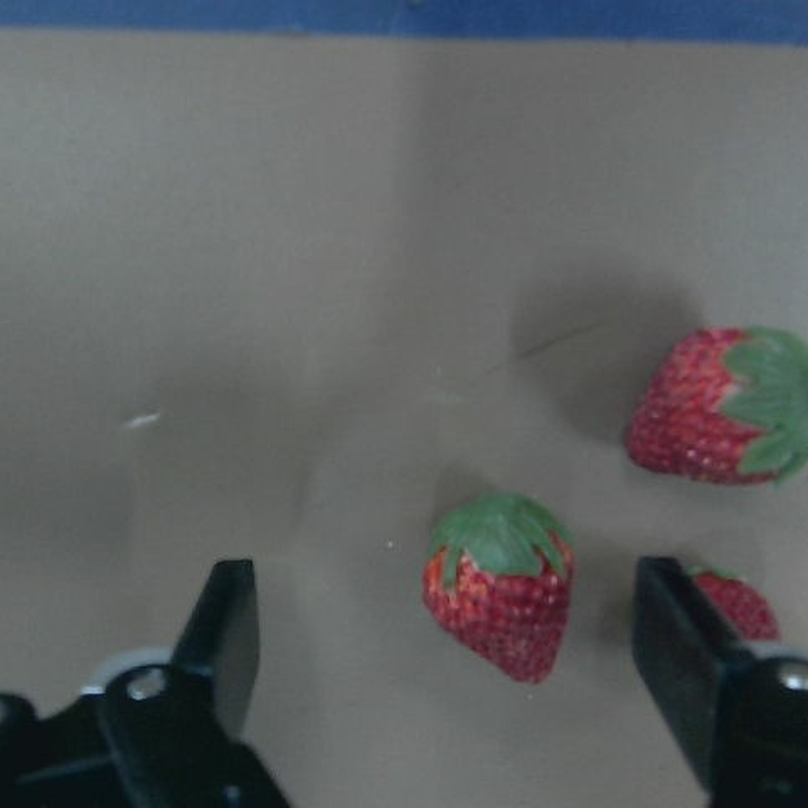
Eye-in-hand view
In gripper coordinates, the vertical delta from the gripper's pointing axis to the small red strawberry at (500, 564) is 1.0 centimetres up.
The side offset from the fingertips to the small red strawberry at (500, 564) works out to 1.0 centimetres right.
